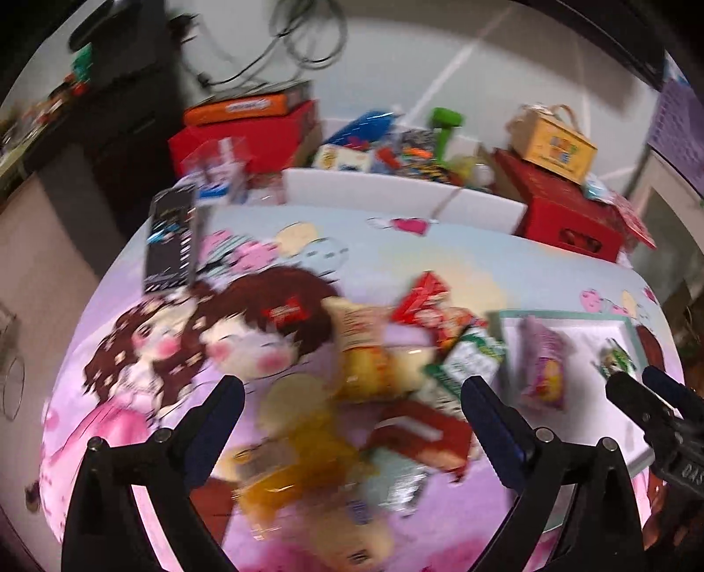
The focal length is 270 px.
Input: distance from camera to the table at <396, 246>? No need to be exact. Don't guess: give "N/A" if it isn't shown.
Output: approximately 337 mm
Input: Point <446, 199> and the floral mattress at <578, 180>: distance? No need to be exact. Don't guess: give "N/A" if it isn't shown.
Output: N/A
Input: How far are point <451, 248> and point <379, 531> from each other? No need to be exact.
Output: approximately 331 mm
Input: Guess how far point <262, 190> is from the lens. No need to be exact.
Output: approximately 530 mm
